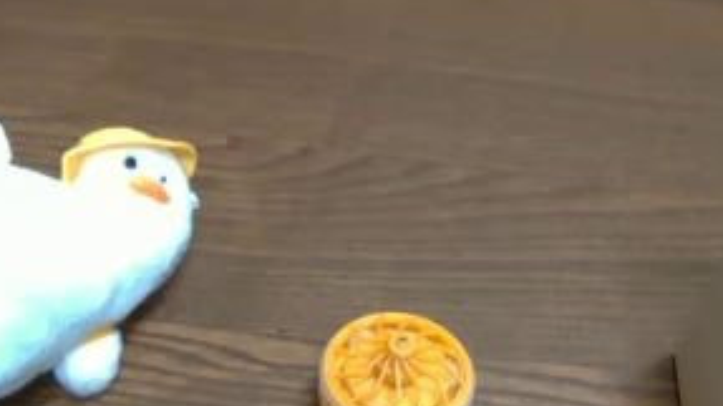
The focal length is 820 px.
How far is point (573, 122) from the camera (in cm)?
45.2
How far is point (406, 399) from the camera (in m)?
0.27
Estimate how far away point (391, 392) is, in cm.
26.6
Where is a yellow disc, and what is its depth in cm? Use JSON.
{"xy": [396, 364], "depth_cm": 27.5}
